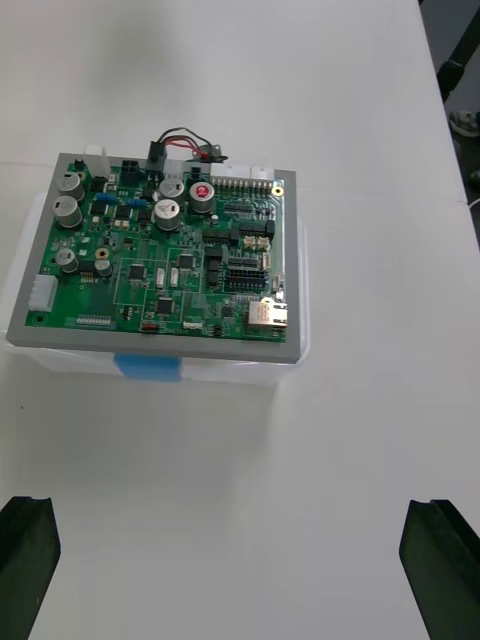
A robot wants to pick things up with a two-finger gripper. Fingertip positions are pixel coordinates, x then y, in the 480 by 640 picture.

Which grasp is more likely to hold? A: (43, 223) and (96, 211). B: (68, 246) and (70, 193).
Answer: A

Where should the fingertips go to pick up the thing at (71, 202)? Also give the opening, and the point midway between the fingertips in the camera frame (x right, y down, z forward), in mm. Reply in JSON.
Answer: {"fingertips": [[40, 225], [98, 207]], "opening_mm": 42, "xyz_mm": [-120, -76, 285]}

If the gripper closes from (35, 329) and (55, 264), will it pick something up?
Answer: No

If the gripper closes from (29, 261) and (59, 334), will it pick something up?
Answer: Yes

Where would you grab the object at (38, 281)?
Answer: [[6, 285], [86, 302]]

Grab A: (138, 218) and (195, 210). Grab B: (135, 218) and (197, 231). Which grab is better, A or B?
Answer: B

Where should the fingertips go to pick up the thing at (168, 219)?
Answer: [[125, 209], [208, 235]]

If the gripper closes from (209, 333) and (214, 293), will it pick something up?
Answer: No

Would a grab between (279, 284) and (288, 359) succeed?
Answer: Yes

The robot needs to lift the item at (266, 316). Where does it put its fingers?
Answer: [[264, 347], [267, 293]]

